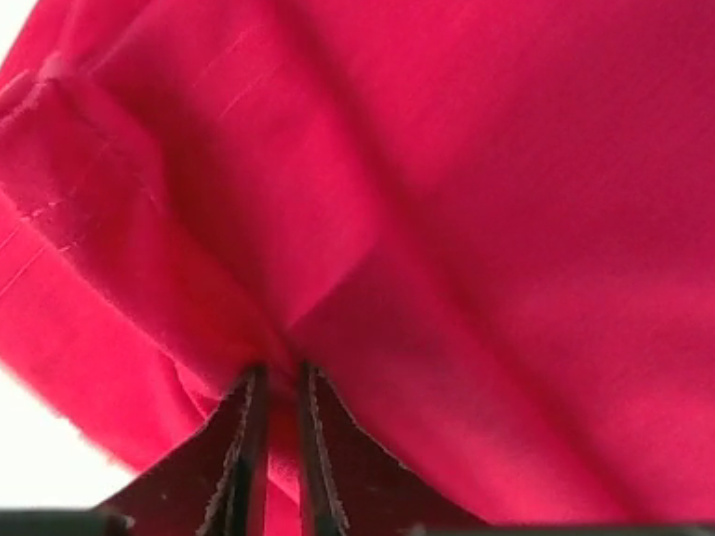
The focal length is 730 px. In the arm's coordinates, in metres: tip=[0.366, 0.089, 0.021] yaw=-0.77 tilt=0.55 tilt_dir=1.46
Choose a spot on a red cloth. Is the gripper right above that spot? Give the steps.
Red cloth: at (490, 133)
Spot straight below the gripper: (284, 379)
Error right in the picture: about 0.035 m
Error up in the picture: about 0.052 m
Picture right, in the arm's axes = (cos(yaw), sin(yaw)) = (cos(-0.77), sin(-0.77)) = (0.718, -0.696)
Picture up, in the arm's axes = (-sin(yaw), cos(yaw)) = (0.696, 0.718)
Move = error right * picture right + error up * picture up = 0.035 * (0.718, -0.696) + 0.052 * (0.696, 0.718) = (0.061, 0.013) m
New position = tip + move = (0.366, 0.089) + (0.061, 0.013) = (0.427, 0.102) m
Distance to move = sqrt(0.061^2 + 0.013^2) = 0.062 m
Lined up (within 0.02 m)? 0.062 >= 0.02, so no
